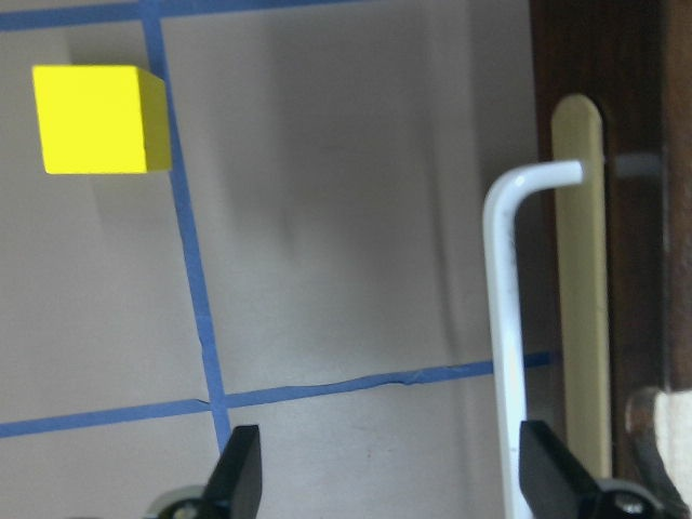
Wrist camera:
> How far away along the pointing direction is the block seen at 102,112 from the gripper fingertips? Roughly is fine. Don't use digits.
four inches
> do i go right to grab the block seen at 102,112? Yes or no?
no
